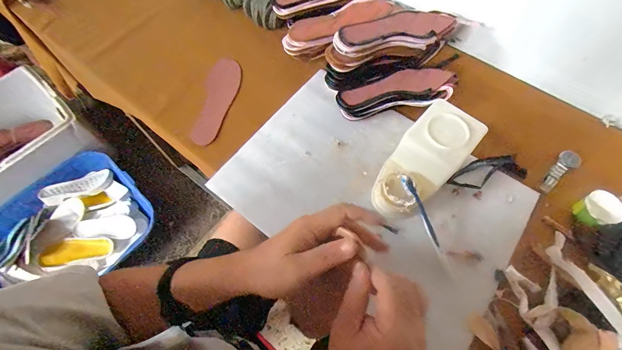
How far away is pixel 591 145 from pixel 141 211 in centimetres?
138.8

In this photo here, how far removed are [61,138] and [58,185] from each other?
0.197m

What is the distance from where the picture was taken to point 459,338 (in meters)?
0.432

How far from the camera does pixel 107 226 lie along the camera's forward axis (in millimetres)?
1096

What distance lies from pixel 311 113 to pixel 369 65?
0.160 meters

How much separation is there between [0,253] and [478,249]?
155.8cm

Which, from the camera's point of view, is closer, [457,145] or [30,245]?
[457,145]

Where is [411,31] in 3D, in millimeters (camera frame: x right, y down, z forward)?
(192, -275, 543)

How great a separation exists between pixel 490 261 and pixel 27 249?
1.513 meters

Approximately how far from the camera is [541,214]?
526mm

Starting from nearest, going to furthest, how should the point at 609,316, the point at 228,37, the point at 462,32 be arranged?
the point at 609,316
the point at 462,32
the point at 228,37

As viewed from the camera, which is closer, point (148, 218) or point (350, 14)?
point (350, 14)

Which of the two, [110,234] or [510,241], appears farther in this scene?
[110,234]

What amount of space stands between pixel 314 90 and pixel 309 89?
0.50 inches

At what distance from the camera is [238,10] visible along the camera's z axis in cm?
77.1

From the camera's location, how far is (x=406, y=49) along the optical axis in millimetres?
599

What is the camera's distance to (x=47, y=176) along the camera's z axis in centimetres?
117.6

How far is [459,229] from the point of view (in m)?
0.508

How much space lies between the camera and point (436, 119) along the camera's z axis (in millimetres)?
472

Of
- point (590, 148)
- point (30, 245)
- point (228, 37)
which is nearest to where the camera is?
point (590, 148)

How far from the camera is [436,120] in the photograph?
0.471 metres

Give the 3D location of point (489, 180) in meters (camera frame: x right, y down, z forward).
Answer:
(0.342, 0.011, 0.542)

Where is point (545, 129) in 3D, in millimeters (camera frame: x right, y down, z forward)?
(510, -98, 615)
